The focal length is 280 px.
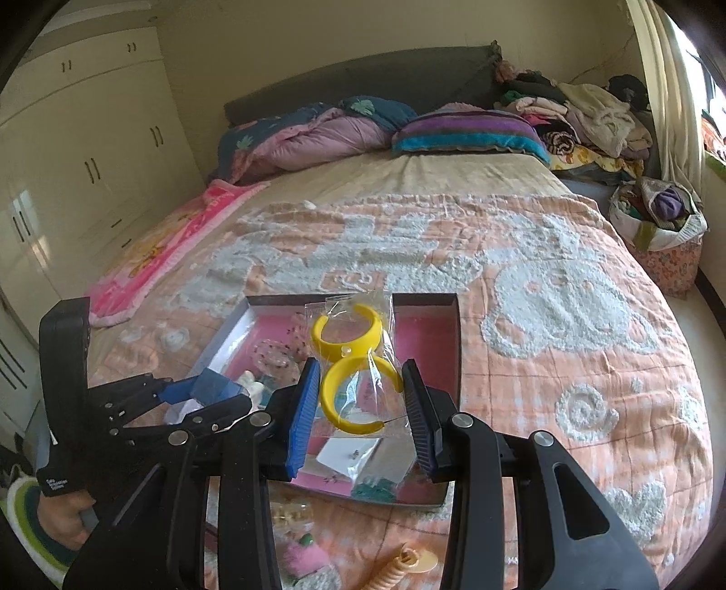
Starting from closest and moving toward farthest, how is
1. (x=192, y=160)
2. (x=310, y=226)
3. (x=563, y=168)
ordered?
(x=310, y=226)
(x=563, y=168)
(x=192, y=160)

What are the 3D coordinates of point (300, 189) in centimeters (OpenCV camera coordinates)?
(-22.5, -40.2, 96.1)

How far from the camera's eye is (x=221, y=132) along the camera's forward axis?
6.804 feet

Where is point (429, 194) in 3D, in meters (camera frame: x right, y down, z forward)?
(0.170, -0.258, 0.651)

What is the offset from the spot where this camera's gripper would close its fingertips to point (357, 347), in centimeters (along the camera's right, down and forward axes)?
(-0.3, -1.4, -0.3)

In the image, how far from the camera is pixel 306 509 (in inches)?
7.21

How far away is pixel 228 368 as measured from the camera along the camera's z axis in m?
0.340

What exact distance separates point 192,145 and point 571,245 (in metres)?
3.178

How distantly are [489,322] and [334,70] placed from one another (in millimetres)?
2104

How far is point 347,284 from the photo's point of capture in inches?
16.80

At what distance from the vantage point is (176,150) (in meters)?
2.070

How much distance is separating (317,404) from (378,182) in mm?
801

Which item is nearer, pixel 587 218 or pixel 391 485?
pixel 391 485

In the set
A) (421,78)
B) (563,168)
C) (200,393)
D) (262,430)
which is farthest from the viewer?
(421,78)

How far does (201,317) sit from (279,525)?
38.3cm

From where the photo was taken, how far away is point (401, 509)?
17.7 cm

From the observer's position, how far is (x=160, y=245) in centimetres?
83.9

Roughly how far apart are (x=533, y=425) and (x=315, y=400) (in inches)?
8.38

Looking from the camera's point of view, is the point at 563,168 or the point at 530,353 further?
the point at 563,168

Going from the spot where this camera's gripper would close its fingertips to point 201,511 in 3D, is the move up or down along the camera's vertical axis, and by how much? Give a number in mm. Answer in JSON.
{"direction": "down", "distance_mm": 21}

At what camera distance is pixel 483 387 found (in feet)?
0.808

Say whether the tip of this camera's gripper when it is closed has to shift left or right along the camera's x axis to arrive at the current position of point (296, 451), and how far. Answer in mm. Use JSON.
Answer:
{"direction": "left", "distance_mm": 20}

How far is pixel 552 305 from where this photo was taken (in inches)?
11.82

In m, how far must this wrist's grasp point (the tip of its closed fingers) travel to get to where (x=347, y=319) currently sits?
0.031

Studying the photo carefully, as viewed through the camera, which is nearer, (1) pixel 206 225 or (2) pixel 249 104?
(1) pixel 206 225

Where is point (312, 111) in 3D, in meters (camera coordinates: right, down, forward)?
(-0.242, -0.937, 1.166)

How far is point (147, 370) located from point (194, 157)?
2.876 m
